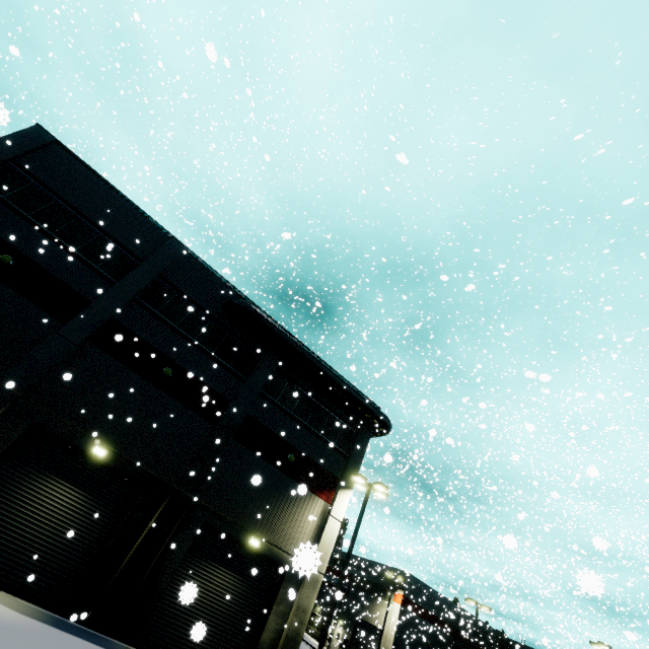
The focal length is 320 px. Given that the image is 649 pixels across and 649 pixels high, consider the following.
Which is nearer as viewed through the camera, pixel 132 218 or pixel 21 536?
pixel 21 536

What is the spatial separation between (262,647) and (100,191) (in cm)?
2317

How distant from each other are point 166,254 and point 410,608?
20.3m

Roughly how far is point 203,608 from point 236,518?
3.45m

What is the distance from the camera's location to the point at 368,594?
4362cm

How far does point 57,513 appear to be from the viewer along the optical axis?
40.4 feet

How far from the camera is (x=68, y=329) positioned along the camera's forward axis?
1402 centimetres

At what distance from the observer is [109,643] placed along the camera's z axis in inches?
441

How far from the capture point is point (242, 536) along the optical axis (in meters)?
15.3

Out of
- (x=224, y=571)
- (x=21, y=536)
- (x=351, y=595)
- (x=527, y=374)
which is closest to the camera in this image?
(x=527, y=374)

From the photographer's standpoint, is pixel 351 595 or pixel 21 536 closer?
pixel 21 536

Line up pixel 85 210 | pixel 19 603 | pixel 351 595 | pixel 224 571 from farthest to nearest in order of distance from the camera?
pixel 351 595, pixel 85 210, pixel 224 571, pixel 19 603

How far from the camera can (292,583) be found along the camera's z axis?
15852 mm

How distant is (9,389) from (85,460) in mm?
3916

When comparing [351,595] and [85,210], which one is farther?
[351,595]

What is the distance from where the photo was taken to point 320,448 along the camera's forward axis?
19.2 meters

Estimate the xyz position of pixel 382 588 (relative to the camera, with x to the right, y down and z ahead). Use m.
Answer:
(7.69, 34.83, 42.78)

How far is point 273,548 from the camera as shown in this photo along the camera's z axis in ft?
52.2

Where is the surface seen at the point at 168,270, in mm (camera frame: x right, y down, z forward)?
(-8447, -2944, 17609)

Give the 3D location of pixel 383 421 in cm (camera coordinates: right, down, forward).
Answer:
(383, 625, 2095)

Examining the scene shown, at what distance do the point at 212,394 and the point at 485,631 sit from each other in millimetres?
55961

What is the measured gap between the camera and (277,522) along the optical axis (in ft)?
53.8

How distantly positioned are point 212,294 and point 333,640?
5068 centimetres
